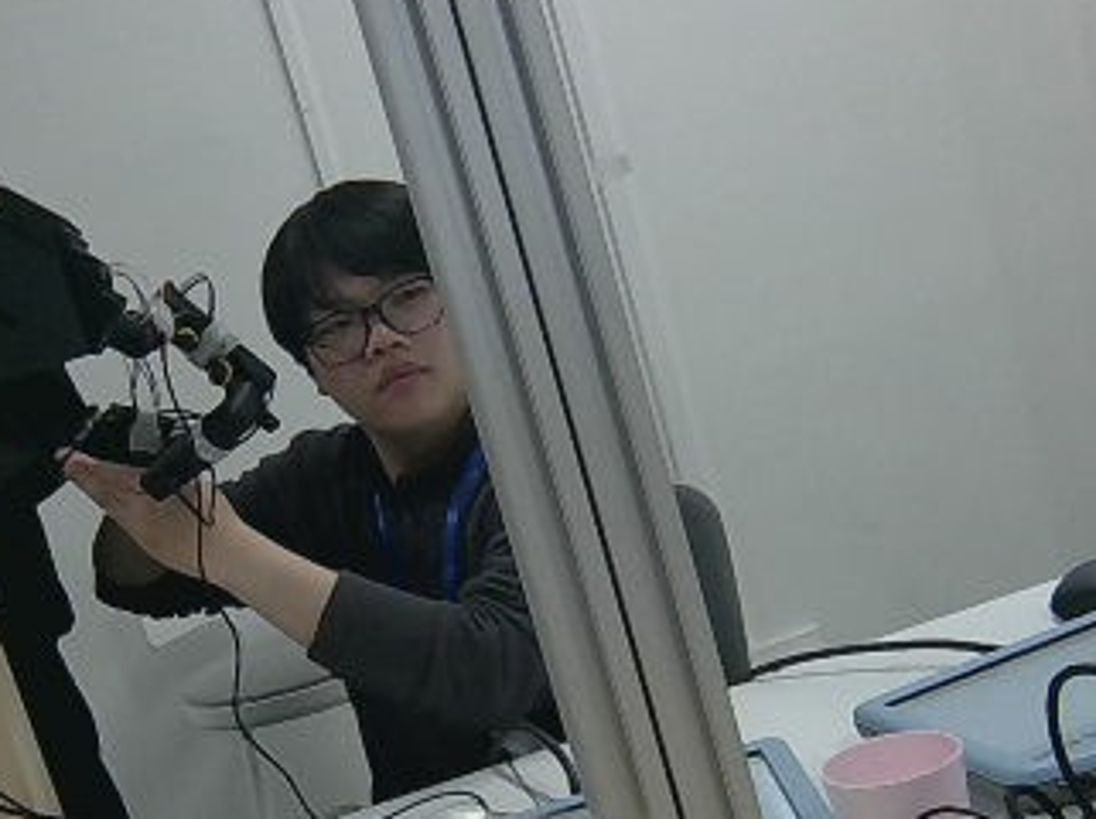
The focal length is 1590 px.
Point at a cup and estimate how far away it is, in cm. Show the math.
Location: (889, 776)
Endpoints: (836, 807), (964, 788)
Size in the image = √((964 - 836)² + (807 - 788)²) = 129 px
Physical size ≈ 6.6 cm
Distance from the camera = focal length · physical size / size in the image = 1590 · 6.6 / 129 = 81.3 cm
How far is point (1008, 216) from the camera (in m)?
2.582
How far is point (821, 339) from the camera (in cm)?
257.6
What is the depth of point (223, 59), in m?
2.383
